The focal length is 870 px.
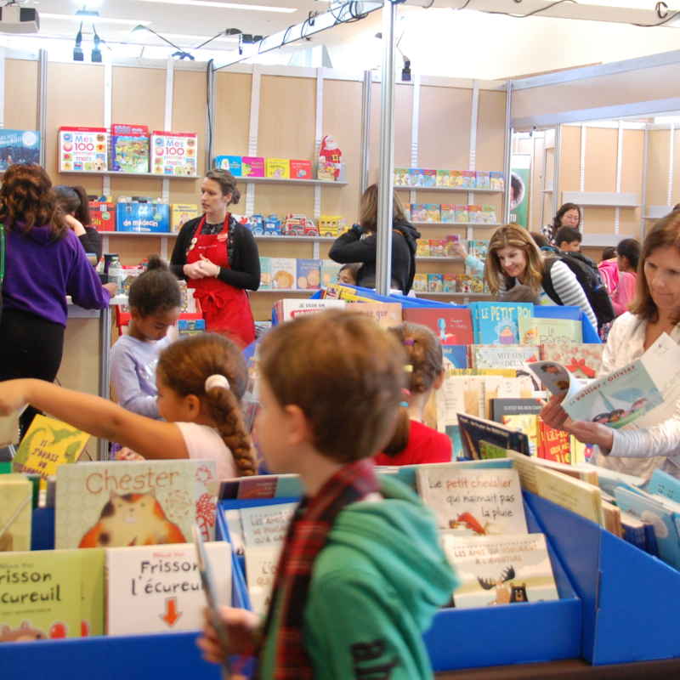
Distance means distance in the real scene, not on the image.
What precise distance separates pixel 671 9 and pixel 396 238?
2.53 meters

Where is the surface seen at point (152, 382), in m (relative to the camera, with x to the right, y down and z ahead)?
(-0.70, 0.16, 3.25)

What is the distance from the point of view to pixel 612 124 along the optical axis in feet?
35.6

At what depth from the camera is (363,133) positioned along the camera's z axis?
882cm

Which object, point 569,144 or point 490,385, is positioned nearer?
point 490,385

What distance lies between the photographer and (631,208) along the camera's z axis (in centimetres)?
1112

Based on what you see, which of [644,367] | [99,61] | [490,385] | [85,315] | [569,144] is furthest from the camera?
[569,144]

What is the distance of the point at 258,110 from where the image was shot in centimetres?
844

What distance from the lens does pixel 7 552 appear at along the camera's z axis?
1488 mm

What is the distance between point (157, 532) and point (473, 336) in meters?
2.25

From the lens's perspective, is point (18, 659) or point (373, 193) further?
point (373, 193)

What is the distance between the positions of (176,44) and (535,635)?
13.2m

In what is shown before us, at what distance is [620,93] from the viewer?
760 centimetres

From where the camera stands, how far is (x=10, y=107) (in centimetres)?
774

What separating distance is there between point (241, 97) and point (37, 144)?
195 cm

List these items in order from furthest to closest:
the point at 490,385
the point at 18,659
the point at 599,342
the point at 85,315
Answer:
the point at 85,315
the point at 599,342
the point at 490,385
the point at 18,659

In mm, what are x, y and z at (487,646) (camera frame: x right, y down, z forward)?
(264, 549, 1566)

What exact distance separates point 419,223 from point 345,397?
811 centimetres

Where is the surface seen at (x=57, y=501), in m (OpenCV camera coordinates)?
(-0.51, 0.29, 1.58)

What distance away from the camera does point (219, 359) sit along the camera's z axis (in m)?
2.13

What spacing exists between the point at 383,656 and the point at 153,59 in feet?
25.9

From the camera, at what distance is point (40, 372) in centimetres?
406
